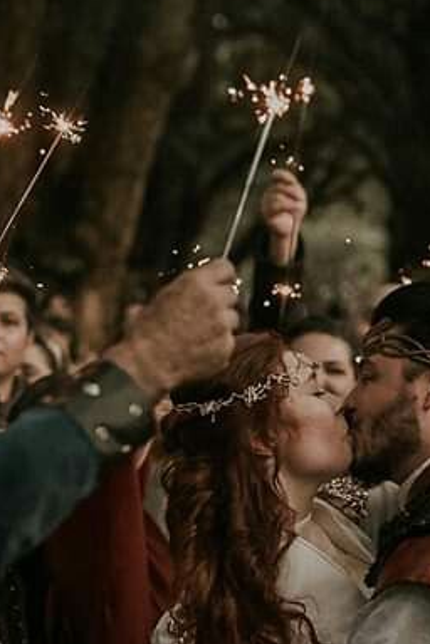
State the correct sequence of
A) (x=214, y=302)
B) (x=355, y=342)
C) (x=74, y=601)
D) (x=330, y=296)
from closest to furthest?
(x=214, y=302) → (x=74, y=601) → (x=355, y=342) → (x=330, y=296)

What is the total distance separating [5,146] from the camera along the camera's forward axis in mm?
9789

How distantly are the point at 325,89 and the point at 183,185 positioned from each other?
2.33 m

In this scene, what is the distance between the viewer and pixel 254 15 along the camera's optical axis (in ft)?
66.5

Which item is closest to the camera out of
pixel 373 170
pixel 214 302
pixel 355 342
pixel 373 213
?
pixel 214 302

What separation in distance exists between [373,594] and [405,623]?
0.18 m

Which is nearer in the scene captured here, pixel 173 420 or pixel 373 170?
pixel 173 420

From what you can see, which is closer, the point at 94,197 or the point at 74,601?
the point at 74,601

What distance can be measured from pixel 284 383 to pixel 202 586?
0.57 metres

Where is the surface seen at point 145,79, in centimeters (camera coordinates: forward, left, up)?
(1119, 45, 157)

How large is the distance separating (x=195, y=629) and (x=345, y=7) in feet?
54.3

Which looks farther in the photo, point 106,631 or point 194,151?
point 194,151

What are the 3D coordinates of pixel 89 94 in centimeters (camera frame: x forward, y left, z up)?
(1128, 81, 148)

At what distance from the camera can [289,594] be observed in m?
3.89

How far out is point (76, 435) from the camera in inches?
93.2

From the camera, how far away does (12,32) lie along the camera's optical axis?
10501mm

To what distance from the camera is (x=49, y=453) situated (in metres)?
2.33

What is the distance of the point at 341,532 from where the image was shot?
13.9 feet

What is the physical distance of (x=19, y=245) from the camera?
1022cm

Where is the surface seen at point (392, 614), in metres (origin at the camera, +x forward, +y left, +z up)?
(3.51, -0.37, -0.61)

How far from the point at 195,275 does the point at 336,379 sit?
10.4 ft

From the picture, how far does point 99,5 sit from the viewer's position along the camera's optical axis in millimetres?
11035

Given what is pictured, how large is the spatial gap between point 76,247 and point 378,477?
23.4 feet
